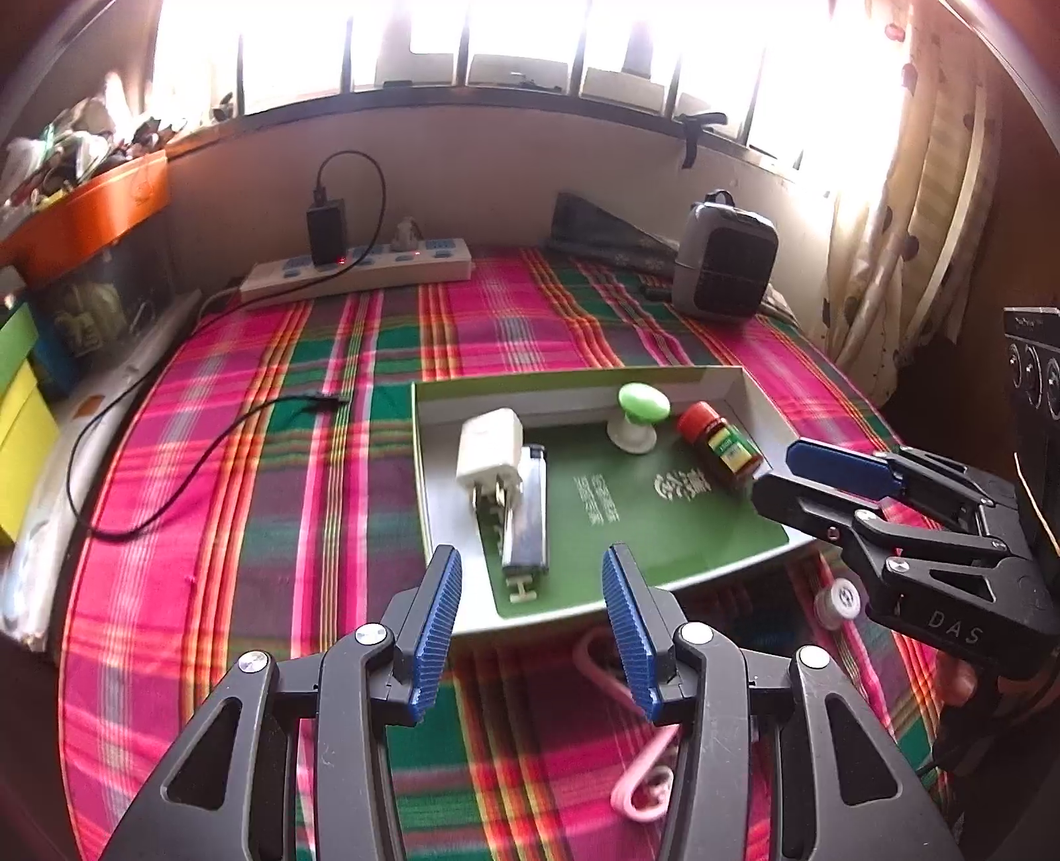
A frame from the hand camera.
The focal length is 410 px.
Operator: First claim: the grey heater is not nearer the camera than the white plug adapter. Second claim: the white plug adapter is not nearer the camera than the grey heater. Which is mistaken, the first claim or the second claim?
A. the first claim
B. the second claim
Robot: B
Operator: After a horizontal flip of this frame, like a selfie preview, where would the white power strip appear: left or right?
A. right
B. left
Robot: A
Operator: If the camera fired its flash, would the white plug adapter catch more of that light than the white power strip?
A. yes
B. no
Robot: A
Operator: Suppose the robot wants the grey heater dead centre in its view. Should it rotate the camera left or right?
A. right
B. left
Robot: A
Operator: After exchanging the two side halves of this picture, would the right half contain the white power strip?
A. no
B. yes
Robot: B
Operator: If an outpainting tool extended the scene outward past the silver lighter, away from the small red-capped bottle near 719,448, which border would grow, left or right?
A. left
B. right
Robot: A
